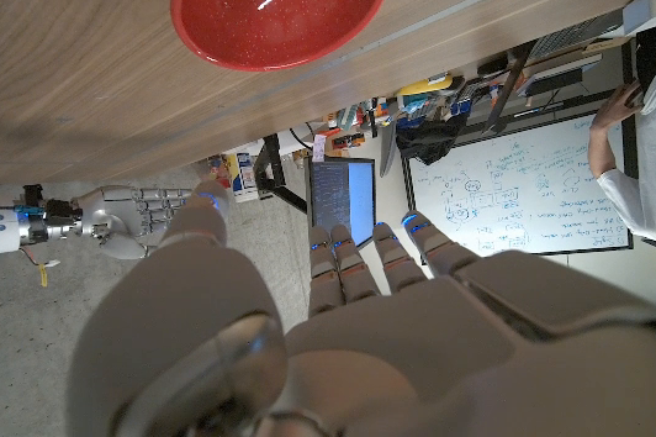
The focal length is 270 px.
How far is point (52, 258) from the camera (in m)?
0.781
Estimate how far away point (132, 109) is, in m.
0.441
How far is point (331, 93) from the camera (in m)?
0.574
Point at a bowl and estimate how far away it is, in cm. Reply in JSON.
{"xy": [273, 22], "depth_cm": 26.4}
